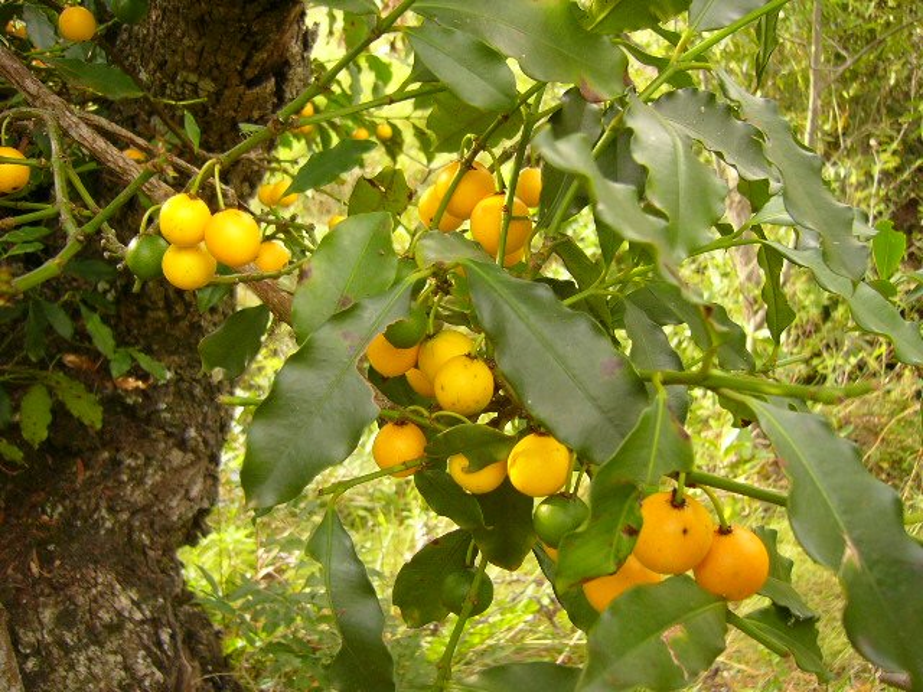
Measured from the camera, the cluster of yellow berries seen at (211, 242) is 44.4 cm away.
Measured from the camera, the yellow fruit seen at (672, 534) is 35.6 cm away.
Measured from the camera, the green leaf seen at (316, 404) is 37.6 cm away.
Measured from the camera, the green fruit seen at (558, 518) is 39.0 cm away.
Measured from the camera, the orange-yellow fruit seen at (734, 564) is 37.2 cm away.
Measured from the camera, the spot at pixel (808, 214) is 37.5 cm away.
